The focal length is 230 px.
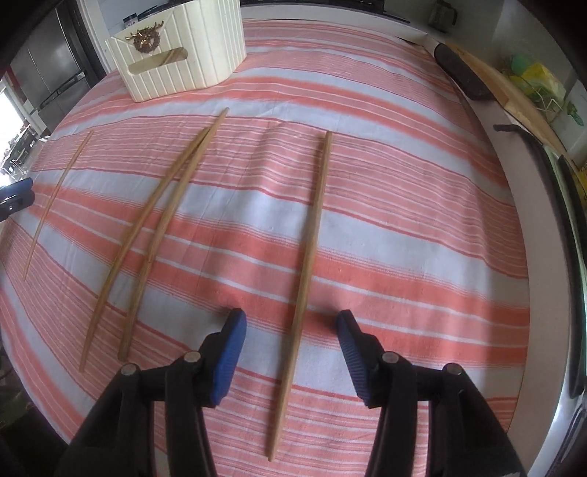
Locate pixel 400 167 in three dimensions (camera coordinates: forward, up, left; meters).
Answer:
(0.158, 0.069, -0.089)

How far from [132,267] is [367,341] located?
0.511 feet

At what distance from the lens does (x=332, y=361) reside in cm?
11.4

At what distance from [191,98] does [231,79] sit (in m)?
0.054

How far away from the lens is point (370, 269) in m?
0.131

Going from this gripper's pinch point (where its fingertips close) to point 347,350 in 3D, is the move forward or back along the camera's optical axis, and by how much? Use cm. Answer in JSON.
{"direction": "back", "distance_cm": 3.2}

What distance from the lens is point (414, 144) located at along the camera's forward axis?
0.552 ft

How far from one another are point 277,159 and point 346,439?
19.6 centimetres

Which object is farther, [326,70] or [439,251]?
[326,70]

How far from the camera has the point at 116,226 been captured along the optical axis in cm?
14.5

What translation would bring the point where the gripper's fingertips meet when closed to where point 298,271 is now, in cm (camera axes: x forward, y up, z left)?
(0.2, 2.6, -0.4)

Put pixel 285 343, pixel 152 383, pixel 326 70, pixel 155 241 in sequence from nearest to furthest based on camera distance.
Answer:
1. pixel 152 383
2. pixel 285 343
3. pixel 155 241
4. pixel 326 70

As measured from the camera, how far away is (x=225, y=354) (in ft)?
0.262

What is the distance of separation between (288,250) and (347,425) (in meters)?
0.113

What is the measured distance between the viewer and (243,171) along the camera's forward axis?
15.7 centimetres

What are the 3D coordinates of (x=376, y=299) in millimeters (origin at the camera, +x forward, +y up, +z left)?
(125, -27, -51)

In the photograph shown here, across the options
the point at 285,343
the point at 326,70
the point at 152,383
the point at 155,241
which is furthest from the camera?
the point at 326,70

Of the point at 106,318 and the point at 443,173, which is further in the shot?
the point at 443,173

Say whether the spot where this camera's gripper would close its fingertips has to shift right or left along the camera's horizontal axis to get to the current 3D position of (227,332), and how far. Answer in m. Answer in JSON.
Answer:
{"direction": "left", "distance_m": 0.029}

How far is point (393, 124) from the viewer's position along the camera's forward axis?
177 mm

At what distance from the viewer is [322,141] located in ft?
0.546

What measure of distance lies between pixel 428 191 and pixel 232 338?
0.171m

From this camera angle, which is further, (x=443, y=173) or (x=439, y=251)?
(x=443, y=173)

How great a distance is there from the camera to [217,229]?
142 mm

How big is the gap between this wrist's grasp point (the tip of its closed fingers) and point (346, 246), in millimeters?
53

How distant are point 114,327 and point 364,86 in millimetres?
338

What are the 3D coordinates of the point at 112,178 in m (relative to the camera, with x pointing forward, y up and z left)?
(0.163, 0.074, 0.176)
